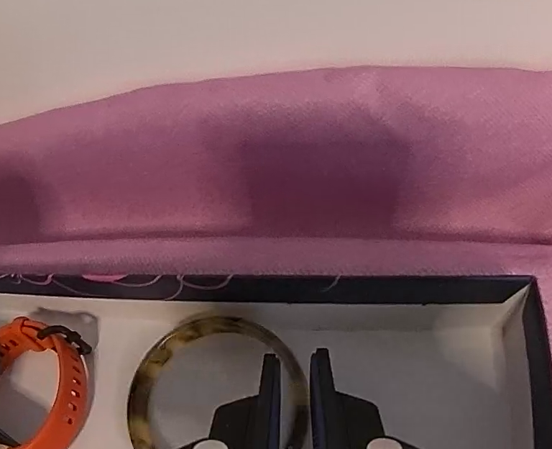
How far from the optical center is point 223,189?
20.7 centimetres

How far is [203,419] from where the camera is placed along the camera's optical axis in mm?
136

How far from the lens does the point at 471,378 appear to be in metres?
0.122

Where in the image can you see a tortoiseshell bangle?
(170,345)

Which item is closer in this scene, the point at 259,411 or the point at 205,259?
the point at 259,411

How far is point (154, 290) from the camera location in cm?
14.6

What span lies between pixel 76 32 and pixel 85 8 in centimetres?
1.5

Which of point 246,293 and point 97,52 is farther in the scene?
point 97,52

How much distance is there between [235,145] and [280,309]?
0.270 ft

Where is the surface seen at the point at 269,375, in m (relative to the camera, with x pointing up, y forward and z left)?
(-0.037, 0.104, 0.002)

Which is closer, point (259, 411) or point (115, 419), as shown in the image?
point (259, 411)

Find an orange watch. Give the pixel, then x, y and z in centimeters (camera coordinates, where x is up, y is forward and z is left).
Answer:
[65, 400], at (-6.1, 13.4, 7.5)

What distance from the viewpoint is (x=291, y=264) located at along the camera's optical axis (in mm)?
161

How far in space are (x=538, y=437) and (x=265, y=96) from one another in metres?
0.157

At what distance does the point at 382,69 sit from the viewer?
0.165m

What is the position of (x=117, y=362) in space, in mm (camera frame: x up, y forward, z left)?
(-52, 156, 61)

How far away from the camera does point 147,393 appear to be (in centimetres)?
13.7

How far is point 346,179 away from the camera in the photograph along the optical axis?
0.186 metres

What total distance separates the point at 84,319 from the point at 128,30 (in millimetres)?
127
